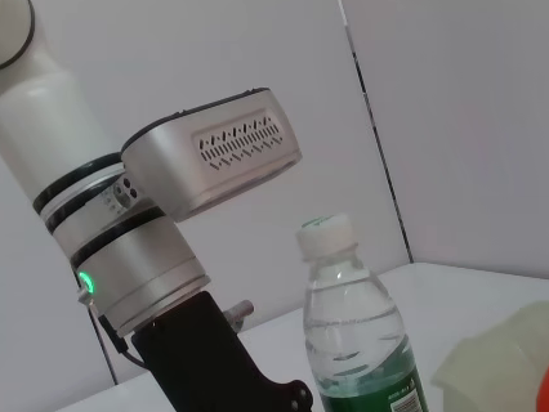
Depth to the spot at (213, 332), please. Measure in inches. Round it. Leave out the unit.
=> 15
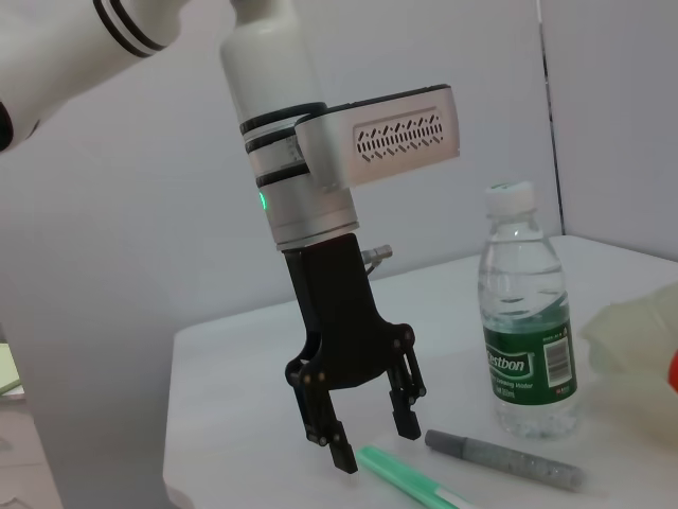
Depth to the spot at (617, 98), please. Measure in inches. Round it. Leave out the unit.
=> 32
